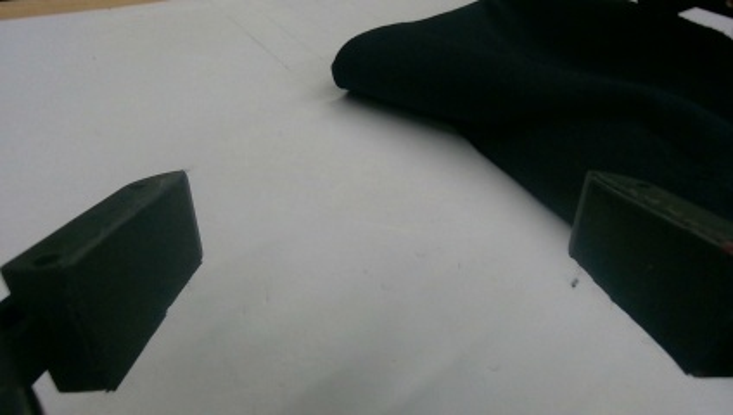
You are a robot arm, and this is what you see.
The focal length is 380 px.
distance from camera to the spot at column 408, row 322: 146 millimeters.
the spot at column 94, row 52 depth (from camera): 260 millimeters.
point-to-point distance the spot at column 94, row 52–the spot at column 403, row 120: 221 millimeters.
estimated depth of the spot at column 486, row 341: 144 millimeters.
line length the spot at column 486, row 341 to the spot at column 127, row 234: 127 millimeters.
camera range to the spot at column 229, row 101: 236 millimeters.
